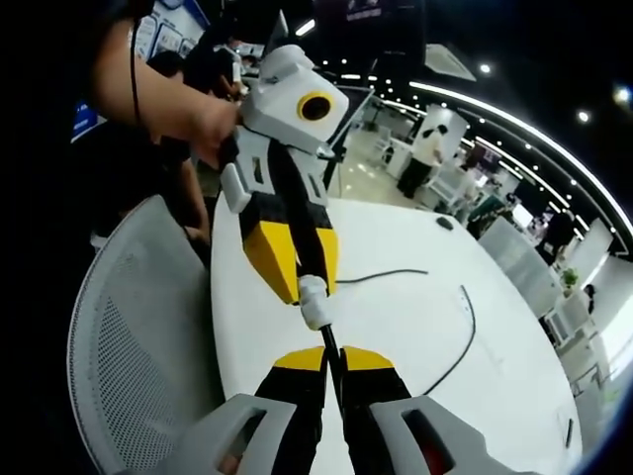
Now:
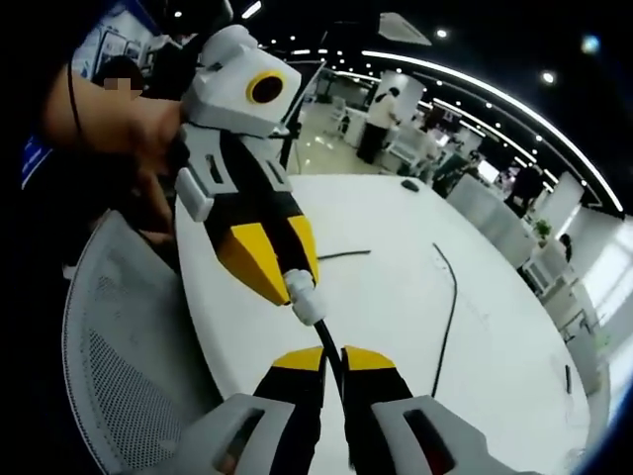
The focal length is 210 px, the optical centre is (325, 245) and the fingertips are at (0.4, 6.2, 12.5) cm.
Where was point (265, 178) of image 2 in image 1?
[303, 188]
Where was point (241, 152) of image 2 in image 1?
[286, 162]
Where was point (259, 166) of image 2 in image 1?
[300, 177]
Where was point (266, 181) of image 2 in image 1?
[304, 191]
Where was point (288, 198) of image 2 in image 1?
[321, 211]
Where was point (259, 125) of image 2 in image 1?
[306, 140]
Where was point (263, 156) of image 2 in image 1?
[306, 170]
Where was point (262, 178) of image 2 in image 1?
[301, 188]
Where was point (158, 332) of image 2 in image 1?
[176, 321]
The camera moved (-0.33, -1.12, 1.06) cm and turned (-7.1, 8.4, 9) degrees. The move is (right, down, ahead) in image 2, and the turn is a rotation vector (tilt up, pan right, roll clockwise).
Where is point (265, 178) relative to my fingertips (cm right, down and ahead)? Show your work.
In image 1: (303, 188)
Lens distortion: too large to triangulate
Depth by eye ≈ 13.1 cm
Right of the camera ≈ -4.0 cm
Down from the camera ≈ -4.5 cm
Offset = (right, down, depth) - fingertips = (-4.0, -4.5, 13.1) - (0.4, 6.2, 12.5) = (-4.4, -10.7, 0.6) cm
Would closing now pinch that exact spot? no
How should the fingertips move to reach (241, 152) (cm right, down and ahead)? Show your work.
In image 1: (286, 162)
Lens distortion: too large to triangulate
Depth by eye ≈ 13.4 cm
Right of the camera ≈ -6.1 cm
Down from the camera ≈ -6.8 cm
Offset = (right, down, depth) - fingertips = (-6.1, -6.8, 13.4) - (0.4, 6.2, 12.5) = (-6.5, -13.0, 0.9) cm
Would closing now pinch that exact spot? no
